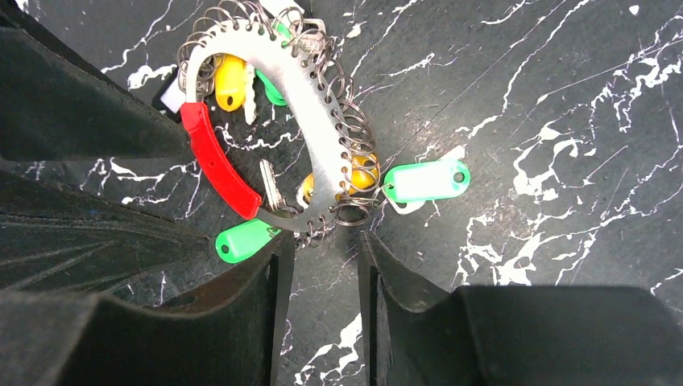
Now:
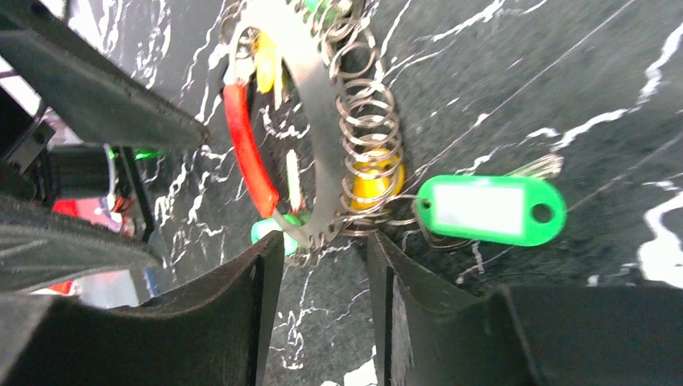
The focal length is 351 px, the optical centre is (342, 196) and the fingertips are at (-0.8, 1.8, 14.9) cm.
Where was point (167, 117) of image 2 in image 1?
[157, 123]
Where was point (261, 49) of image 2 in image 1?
[224, 74]
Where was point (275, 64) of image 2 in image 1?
[244, 87]
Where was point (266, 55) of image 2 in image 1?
[231, 79]
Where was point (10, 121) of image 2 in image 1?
out of view
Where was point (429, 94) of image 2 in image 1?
[391, 110]
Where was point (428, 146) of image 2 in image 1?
[393, 143]
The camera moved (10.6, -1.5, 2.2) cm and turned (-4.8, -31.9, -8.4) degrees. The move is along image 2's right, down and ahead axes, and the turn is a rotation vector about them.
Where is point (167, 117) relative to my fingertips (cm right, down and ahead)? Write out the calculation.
Same point in image 1: (157, 123)
Lens distortion: small
Corrected for the turn = (157, 123) rotated by (4.8, 31.9, 8.4) degrees = (378, 90)
Disparity in x = 378 - 167 = 211 px
Pixels from centre = 378 - 342 = 36 px
Depth = (focal length * move right - pixels from centre * move ahead) / disparity = (351 * 10.6 - 36 * 2.2) / 211 = (3720.6 - 79.2) / 211 = 3641.4 / 211 = 17.3 cm
Right of the camera = (x - centre x) * depth / focal length = (167 - 342) * 17.3 / 351 = -8.6 cm
Down from the camera = (y - centre y) * depth / focal length = (117 - 196) * 17.3 / 351 = -3.9 cm
Offset = (right, down, depth) - fingertips = (-8.6, -3.9, 17.3) - (-0.8, 1.8, 14.9) = (-7.8, -5.7, 2.4) cm
Between the fingers? no
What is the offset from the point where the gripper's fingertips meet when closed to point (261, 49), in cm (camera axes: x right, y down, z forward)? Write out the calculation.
Same point in image 1: (224, 74)
Lens distortion: small
Corrected for the turn = (224, 74) rotated by (4.8, 31.9, 8.4) degrees = (446, 40)
Disparity in x = 446 - 261 = 185 px
Pixels from centre = 446 - 342 = 104 px
Depth = (focal length * move right - pixels from centre * move ahead) / disparity = (351 * 10.6 - 104 * 2.2) / 185 = (3720.6 - 228.8) / 185 = 3491.8 / 185 = 18.9 cm
Right of the camera = (x - centre x) * depth / focal length = (261 - 342) * 18.9 / 351 = -4.4 cm
Down from the camera = (y - centre y) * depth / focal length = (49 - 196) * 18.9 / 351 = -7.9 cm
Offset = (right, down, depth) - fingertips = (-4.4, -7.9, 18.9) - (-0.8, 1.8, 14.9) = (-3.6, -9.7, 4.0) cm
Between the fingers? no
